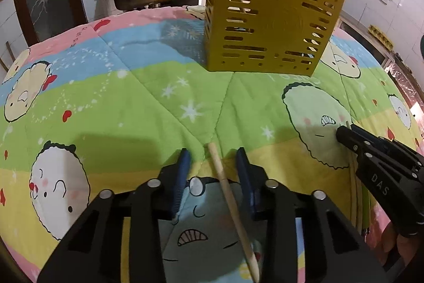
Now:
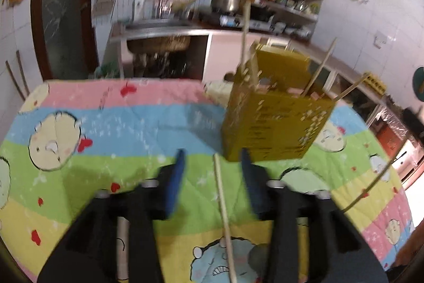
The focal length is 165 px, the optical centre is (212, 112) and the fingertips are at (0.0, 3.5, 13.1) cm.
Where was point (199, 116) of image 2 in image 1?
[176, 29]
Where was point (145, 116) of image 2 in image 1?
[114, 39]
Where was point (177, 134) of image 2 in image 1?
[147, 46]
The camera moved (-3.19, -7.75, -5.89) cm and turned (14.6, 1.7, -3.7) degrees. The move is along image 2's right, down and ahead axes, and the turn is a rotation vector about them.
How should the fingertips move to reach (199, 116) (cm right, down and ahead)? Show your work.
Match in image 1: (176, 29)
Lens distortion: too large to triangulate
Depth: about 30.6 cm
Right of the camera = (x - centre x) * depth / focal length = (199 - 212) * 30.6 / 165 = -2.4 cm
Down from the camera = (y - centre y) * depth / focal length = (116 - 112) * 30.6 / 165 = 0.7 cm
Offset = (right, down, depth) - fingertips = (-2.4, 0.7, 30.6) - (0.0, 3.5, 13.1) = (-2.4, -2.8, 17.5) cm
Between the fingers? no
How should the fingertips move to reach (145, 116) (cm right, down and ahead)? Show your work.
Match in image 1: (114, 39)
Lens distortion: too large to triangulate
Depth: about 28.4 cm
Right of the camera: about -12.2 cm
Down from the camera: about 0.7 cm
Offset = (right, down, depth) - fingertips = (-12.2, 0.7, 28.4) - (0.0, 3.5, 13.1) = (-12.2, -2.8, 15.3) cm
Between the fingers? no
